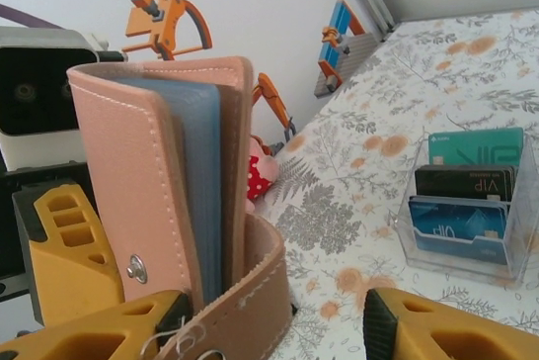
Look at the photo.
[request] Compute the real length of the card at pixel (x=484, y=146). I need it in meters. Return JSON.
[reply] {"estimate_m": 0.084}
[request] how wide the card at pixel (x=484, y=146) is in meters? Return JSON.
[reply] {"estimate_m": 0.032}
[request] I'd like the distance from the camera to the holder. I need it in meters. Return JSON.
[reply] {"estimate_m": 0.326}
